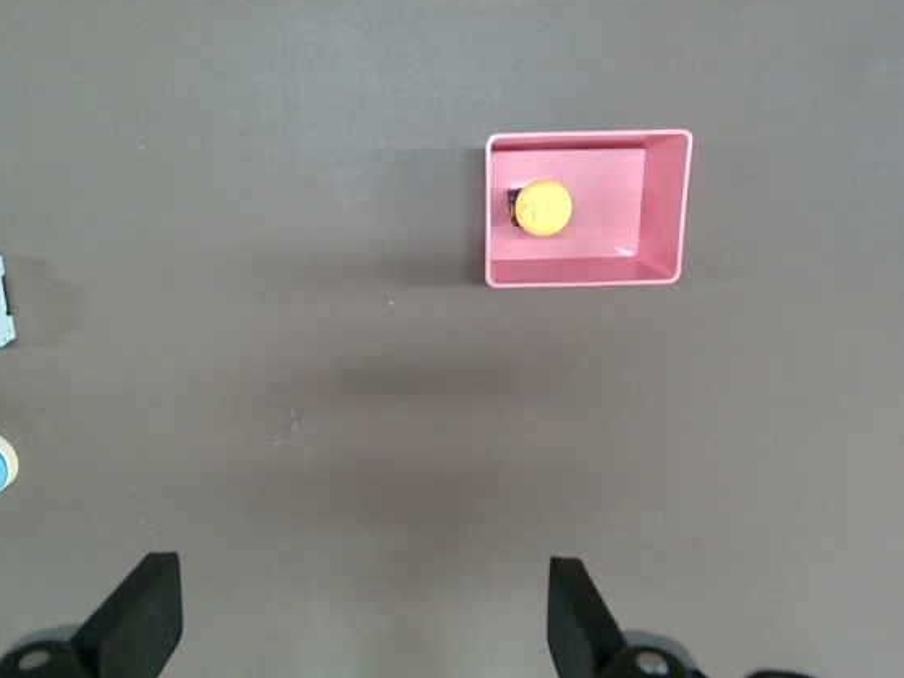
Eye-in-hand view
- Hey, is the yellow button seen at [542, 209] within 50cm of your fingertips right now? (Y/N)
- Y.
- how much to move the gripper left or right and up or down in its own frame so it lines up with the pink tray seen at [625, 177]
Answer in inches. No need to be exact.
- The gripper should go 7in right and 6in up.
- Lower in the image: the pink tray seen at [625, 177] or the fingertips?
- In the image, the fingertips appear lower than the pink tray seen at [625, 177].
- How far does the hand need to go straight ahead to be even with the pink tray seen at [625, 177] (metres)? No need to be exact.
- The pink tray seen at [625, 177]: 0.36m.
